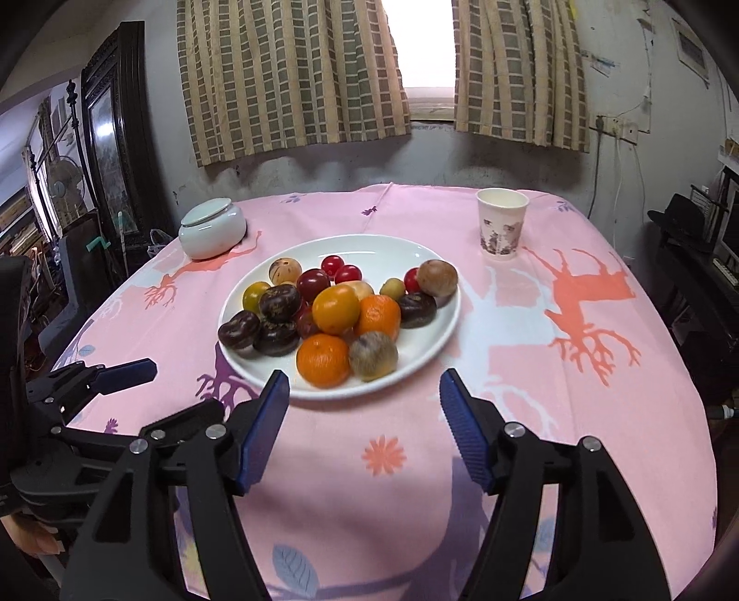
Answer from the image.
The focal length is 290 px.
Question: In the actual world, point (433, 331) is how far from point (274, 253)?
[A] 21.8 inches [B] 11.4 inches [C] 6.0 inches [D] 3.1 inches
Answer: [B] 11.4 inches

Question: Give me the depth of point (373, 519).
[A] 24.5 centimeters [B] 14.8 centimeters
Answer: [B] 14.8 centimeters

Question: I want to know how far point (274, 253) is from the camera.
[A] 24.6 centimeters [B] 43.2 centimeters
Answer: [B] 43.2 centimeters

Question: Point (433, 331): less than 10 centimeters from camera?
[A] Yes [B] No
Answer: [B] No

